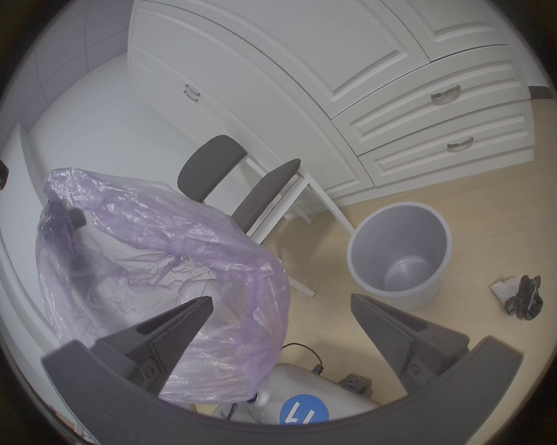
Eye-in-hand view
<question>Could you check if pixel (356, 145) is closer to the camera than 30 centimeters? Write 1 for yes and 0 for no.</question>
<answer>0</answer>
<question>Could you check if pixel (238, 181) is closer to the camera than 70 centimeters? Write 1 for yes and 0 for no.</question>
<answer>0</answer>
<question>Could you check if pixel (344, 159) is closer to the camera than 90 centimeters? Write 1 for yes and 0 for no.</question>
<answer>1</answer>
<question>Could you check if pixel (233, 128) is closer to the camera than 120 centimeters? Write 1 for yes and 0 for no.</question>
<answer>1</answer>
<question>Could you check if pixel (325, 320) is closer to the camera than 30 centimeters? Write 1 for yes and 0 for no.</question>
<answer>0</answer>
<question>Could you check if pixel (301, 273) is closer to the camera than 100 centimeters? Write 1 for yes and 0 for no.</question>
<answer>1</answer>
